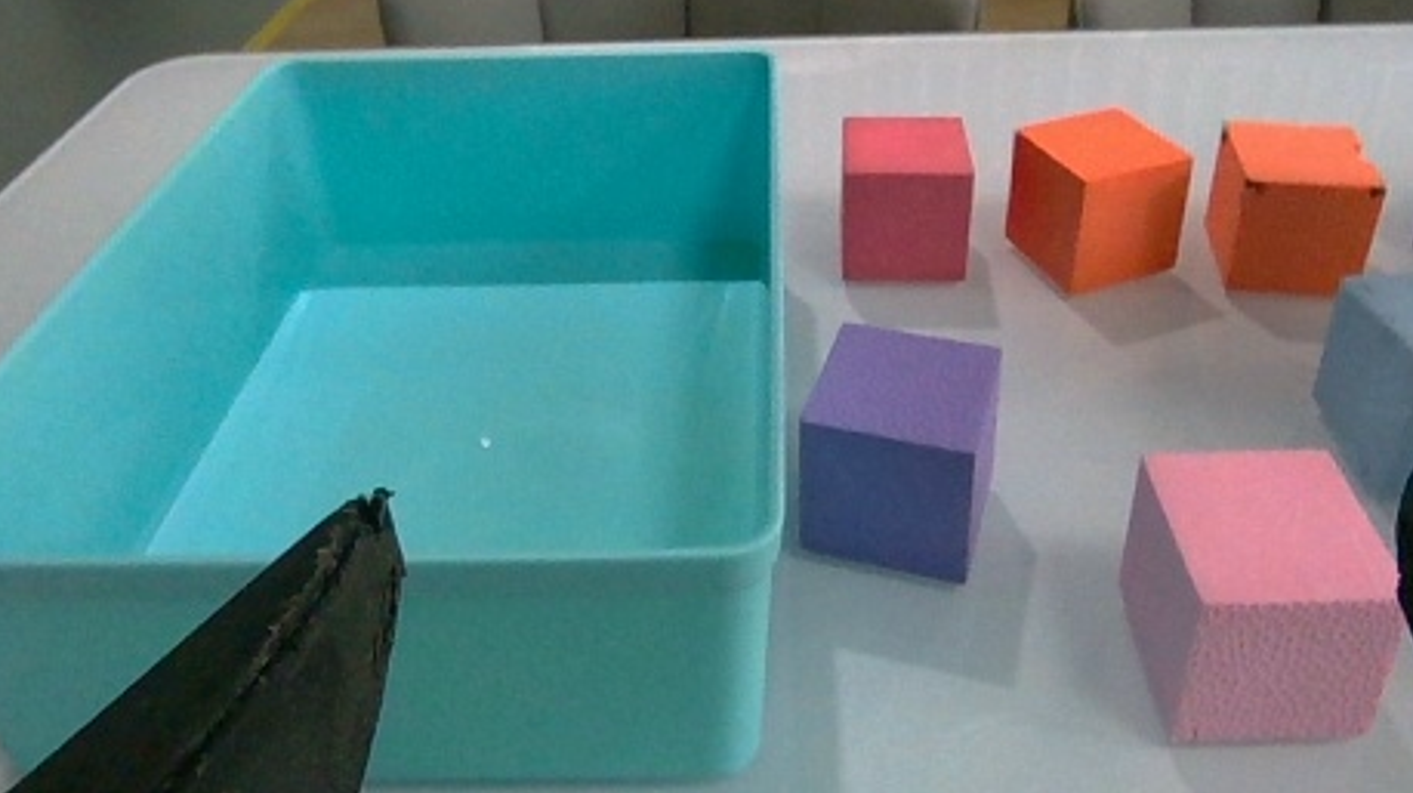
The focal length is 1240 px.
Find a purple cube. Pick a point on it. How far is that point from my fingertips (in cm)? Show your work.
Where the fingertips would meet: pixel (860, 481), depth ≈ 10.2 cm
Purple cube: pixel (899, 418), depth ≈ 39.5 cm
Ahead = object depth - fingertip depth = 39.5 - 10.2 = 29.3 cm
Right of the fingertips ≈ 3.8 cm
Down from the fingertips ≈ 4.1 cm
Distance = √(ahead² + right² + down²) = √(29.3² + 3.8² + 4.1²) = 29.8 cm
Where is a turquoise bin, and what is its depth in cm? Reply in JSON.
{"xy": [467, 282], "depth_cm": 58.3}
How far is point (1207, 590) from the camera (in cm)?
33.2
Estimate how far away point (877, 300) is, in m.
0.568
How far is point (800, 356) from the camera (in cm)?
53.6
